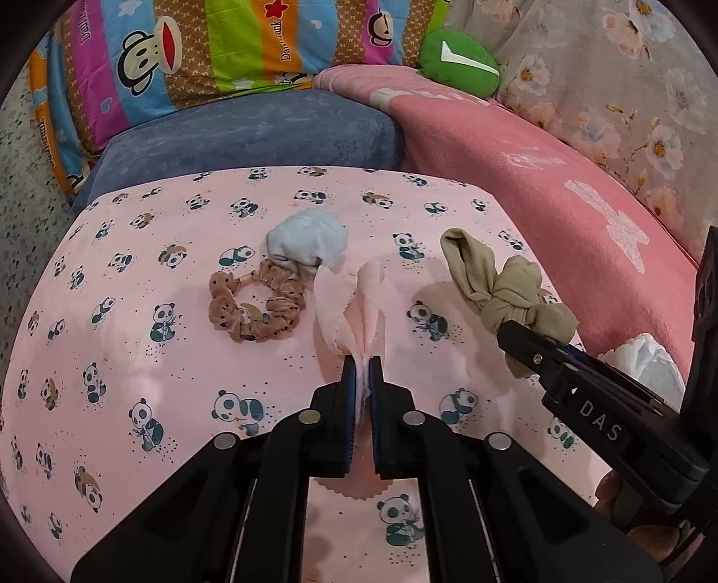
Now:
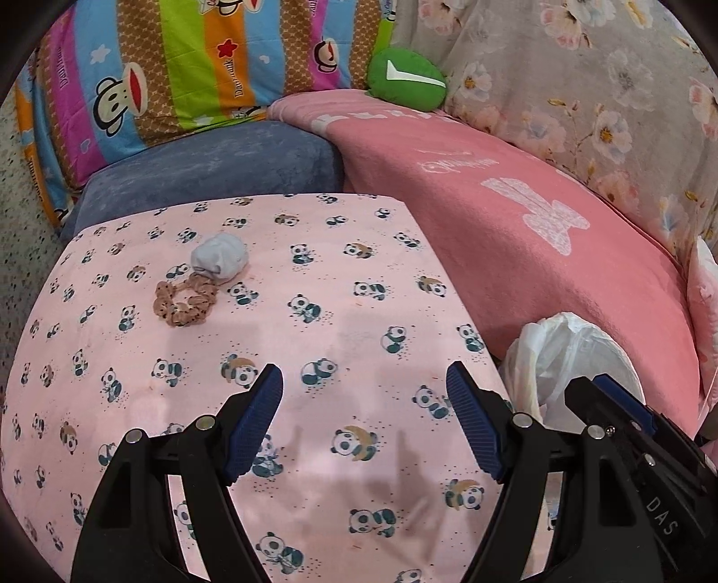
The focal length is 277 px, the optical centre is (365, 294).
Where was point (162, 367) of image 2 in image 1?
[229, 404]
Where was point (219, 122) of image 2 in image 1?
[260, 87]
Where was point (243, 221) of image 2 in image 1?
[322, 195]
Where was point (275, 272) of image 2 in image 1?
[382, 269]
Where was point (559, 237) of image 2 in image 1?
[634, 253]
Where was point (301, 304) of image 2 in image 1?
[423, 314]
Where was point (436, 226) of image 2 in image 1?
[519, 225]
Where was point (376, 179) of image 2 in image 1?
[449, 164]
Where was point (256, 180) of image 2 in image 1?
[312, 151]
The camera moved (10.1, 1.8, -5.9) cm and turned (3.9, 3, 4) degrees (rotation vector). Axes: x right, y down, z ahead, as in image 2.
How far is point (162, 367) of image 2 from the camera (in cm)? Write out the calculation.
In image 1: (229, 404)
Lens distortion: too large to triangulate
Estimated depth ~ 20.0 cm
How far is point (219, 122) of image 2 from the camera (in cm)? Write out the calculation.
In image 1: (260, 87)
Lens distortion: too large to triangulate
Estimated depth ~ 69.8 cm
